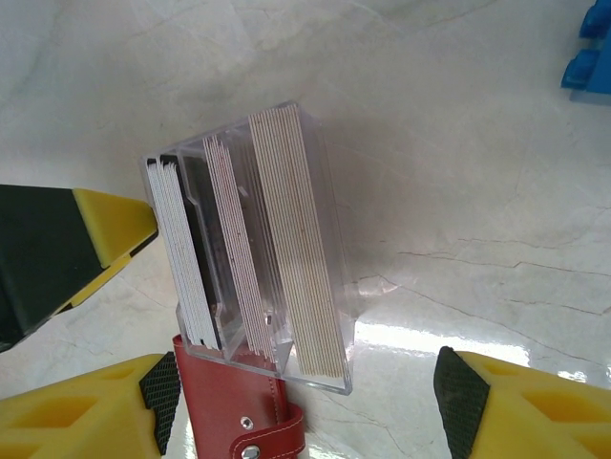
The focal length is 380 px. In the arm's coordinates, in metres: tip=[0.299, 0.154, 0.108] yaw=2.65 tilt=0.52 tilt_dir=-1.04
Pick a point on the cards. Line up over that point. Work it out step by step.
Cards: pixel (298, 249)
Where the gripper would land: (342, 330)
Error right in the picture ≈ -0.013 m
Error up in the picture ≈ 0.025 m
Picture right, in the arm's axes = (cos(yaw), sin(yaw)) = (cos(2.65), sin(2.65)) = (-0.882, 0.472)
Picture up, in the arm's axes = (-sin(yaw), cos(yaw)) = (-0.472, -0.882)
Move = error right · picture right + error up · picture up = -0.013 · (-0.882, 0.472) + 0.025 · (-0.472, -0.882) = (0.000, -0.028) m
Goal = tip + move = (0.299, 0.154) + (0.000, -0.028) = (0.299, 0.126) m
Distance to move = √(0.000² + (-0.028)²) = 0.028 m
Already lined up (within 0.02 m)? 0.028 ≥ 0.02, so no
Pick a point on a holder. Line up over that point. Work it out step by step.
Holder: pixel (240, 421)
Where the gripper would land: (342, 330)
Error right in the picture ≈ -0.094 m
Error up in the picture ≈ -0.113 m
Picture right, in the arm's axes = (cos(yaw), sin(yaw)) = (cos(2.65), sin(2.65)) = (-0.882, 0.472)
Picture up, in the arm's axes = (-sin(yaw), cos(yaw)) = (-0.472, -0.882)
Move = error right · picture right + error up · picture up = -0.094 · (-0.882, 0.472) + (-0.113) · (-0.472, -0.882) = (0.136, 0.055) m
Goal = tip + move = (0.299, 0.154) + (0.136, 0.055) = (0.435, 0.209) m
Distance to move = √(0.136² + 0.055²) = 0.147 m
Already lined up (within 0.02 m)? 0.147 ≥ 0.02, so no
